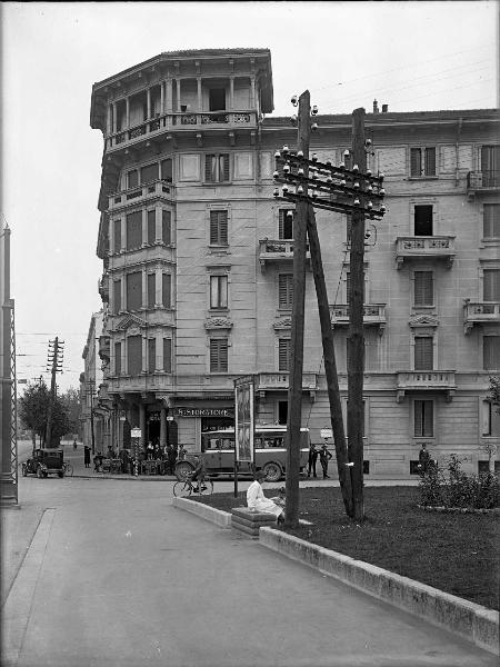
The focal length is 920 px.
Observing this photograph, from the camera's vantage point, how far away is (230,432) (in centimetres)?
4150

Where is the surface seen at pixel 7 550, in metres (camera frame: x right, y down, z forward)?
(-4.02, 3.59, 15.20)

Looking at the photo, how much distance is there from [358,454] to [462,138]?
31630 millimetres

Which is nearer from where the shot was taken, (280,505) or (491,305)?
(280,505)

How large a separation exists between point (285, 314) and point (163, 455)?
9129 mm

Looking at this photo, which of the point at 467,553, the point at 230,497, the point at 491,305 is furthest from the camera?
the point at 491,305

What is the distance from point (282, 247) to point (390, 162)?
6.79 m

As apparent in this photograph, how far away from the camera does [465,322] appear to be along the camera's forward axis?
44719 millimetres

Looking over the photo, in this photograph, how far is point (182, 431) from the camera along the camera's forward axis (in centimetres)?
4531

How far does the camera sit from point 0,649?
7.88 metres

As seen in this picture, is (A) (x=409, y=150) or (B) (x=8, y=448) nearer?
(B) (x=8, y=448)

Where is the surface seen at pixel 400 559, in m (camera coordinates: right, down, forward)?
(1.91, 2.87, 11.66)

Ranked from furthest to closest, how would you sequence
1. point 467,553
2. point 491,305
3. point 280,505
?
1. point 491,305
2. point 280,505
3. point 467,553

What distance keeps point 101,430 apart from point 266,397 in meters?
31.1

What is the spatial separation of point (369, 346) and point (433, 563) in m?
34.2

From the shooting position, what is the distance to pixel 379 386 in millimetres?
44688

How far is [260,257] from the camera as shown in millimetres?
44969

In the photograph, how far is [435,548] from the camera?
1259 cm

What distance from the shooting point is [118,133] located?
48.1 m

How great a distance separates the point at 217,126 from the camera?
147ft

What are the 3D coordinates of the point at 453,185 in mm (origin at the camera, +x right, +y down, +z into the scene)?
(10043, -7307, 45250)

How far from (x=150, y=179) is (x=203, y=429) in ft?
43.4
